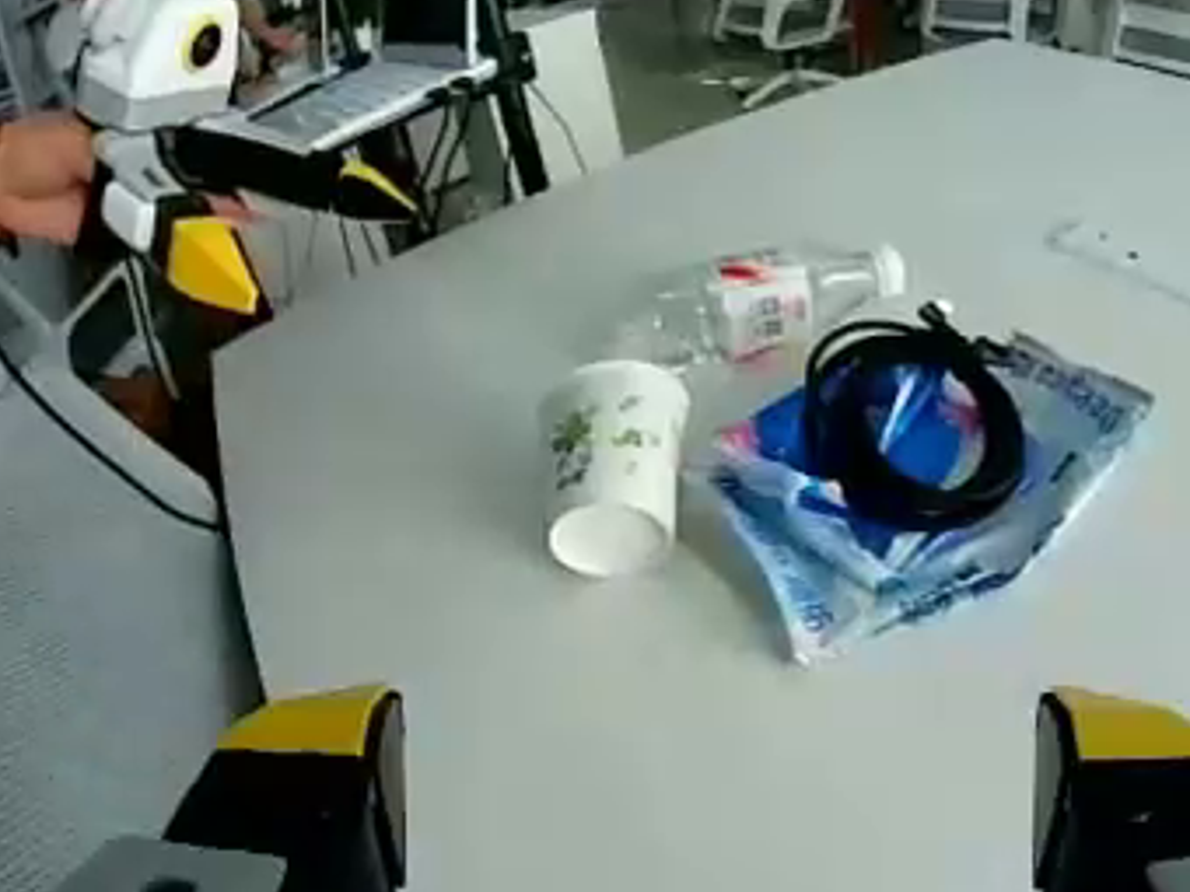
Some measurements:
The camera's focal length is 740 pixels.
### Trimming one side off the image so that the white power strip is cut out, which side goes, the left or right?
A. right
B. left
A

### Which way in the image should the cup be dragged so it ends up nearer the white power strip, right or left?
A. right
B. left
A

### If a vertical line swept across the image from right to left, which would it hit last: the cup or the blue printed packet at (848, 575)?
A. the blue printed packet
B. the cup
B

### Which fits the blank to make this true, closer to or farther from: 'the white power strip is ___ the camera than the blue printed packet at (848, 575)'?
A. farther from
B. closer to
A

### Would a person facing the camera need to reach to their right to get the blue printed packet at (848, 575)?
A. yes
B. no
B

